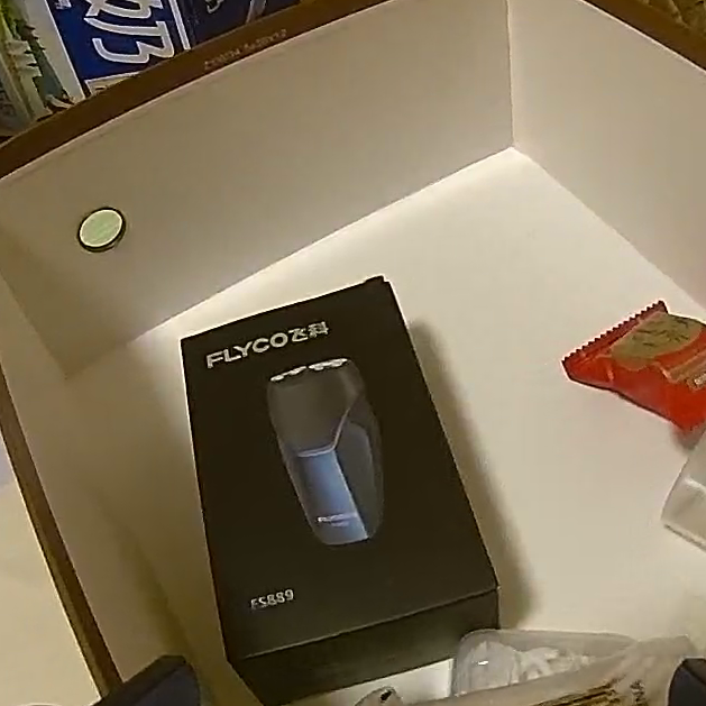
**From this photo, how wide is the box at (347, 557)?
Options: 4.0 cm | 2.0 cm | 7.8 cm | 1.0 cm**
7.8 cm

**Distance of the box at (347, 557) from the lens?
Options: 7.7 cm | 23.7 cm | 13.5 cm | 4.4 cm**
23.7 cm

